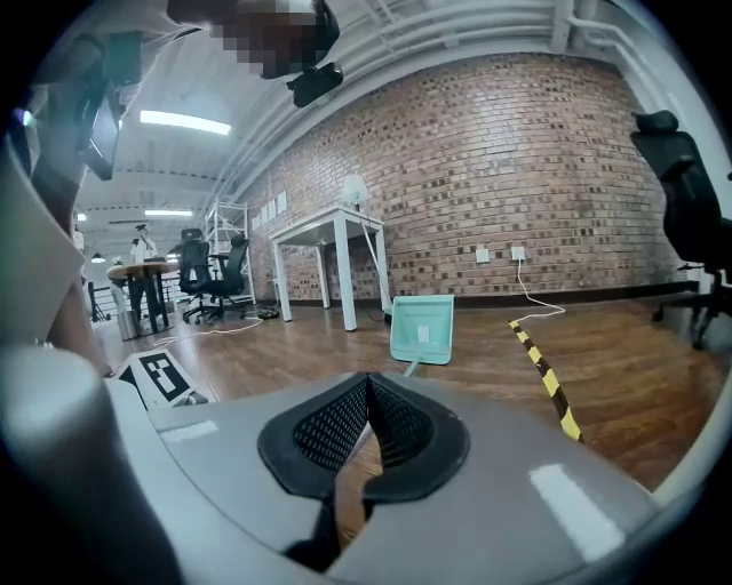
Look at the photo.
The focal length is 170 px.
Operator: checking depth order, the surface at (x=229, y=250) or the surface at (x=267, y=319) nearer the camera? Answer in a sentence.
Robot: Between the surface at (x=229, y=250) and the surface at (x=267, y=319), the one more in the foreground is the surface at (x=267, y=319).
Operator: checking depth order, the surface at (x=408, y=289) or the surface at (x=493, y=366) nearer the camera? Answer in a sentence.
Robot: Between the surface at (x=408, y=289) and the surface at (x=493, y=366), the one more in the foreground is the surface at (x=493, y=366).
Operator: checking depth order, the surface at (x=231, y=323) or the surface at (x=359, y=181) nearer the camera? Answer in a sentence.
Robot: Between the surface at (x=231, y=323) and the surface at (x=359, y=181), the one more in the foreground is the surface at (x=359, y=181).
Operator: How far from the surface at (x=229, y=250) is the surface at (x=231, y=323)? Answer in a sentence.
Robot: Measured in 3D, the distance from the surface at (x=231, y=323) to the surface at (x=229, y=250) is 1.95 metres.
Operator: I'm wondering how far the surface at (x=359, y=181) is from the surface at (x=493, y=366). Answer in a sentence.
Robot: The 3D distance between the surface at (x=493, y=366) and the surface at (x=359, y=181) comes to 1.40 metres.
